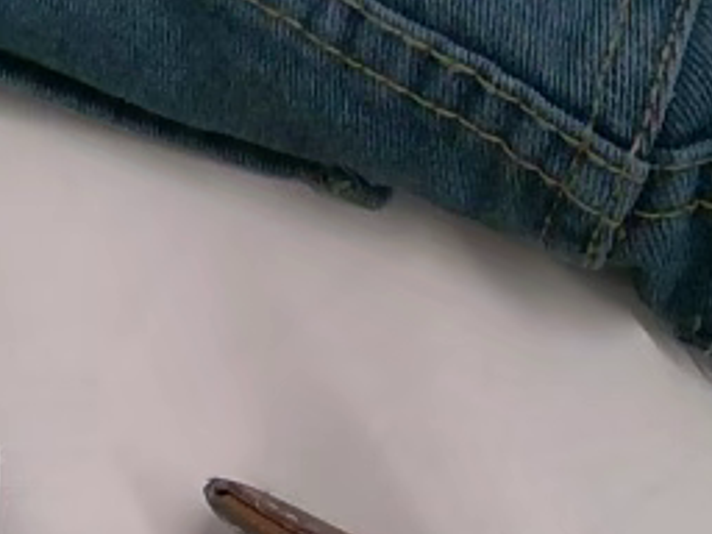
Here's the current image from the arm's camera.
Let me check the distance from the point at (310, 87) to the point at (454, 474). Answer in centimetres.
Approximately 6.4 centimetres.
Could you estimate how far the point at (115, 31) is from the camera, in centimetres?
Approximately 18.0 centimetres.
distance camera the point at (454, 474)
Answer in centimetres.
Approximately 16.1 centimetres.
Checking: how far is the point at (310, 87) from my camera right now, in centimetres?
Approximately 17.3 centimetres.
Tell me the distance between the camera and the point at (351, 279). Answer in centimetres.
Approximately 18.0 centimetres.
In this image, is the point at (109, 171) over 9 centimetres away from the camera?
Yes.
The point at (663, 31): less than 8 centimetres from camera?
No.
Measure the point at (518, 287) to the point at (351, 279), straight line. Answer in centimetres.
Approximately 2.7 centimetres.
